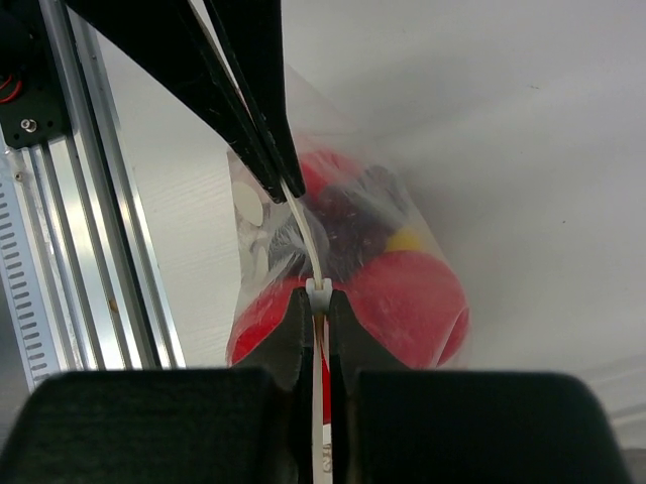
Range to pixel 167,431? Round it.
Roughly 3 centimeters.
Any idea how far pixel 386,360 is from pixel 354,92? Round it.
Roughly 34 centimeters.
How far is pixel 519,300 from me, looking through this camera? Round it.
Roughly 35 centimeters.
